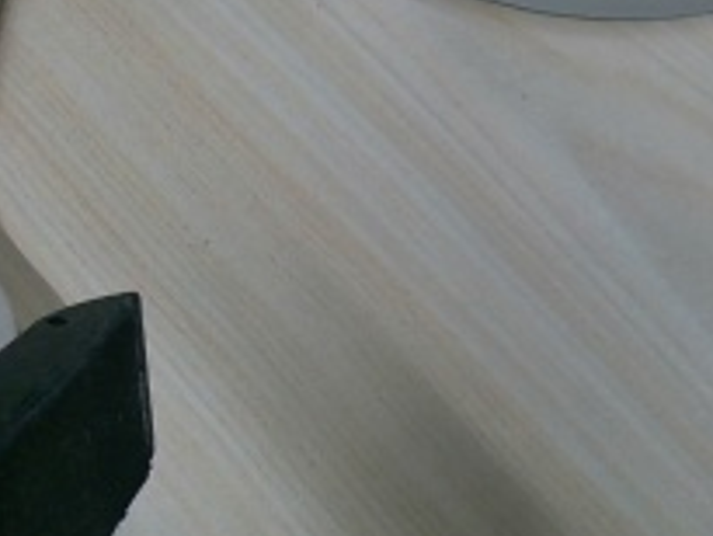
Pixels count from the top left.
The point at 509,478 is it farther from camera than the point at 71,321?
yes
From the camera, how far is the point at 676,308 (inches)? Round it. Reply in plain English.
About 6 inches from the camera.
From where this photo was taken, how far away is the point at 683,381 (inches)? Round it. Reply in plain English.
The depth is 6 inches.
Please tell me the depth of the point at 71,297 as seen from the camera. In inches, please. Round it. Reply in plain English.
7 inches, roughly.
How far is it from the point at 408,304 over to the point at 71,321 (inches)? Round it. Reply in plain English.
Roughly 4 inches in a straight line.
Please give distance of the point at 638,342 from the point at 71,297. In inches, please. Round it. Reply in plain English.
Straight line: 5 inches.
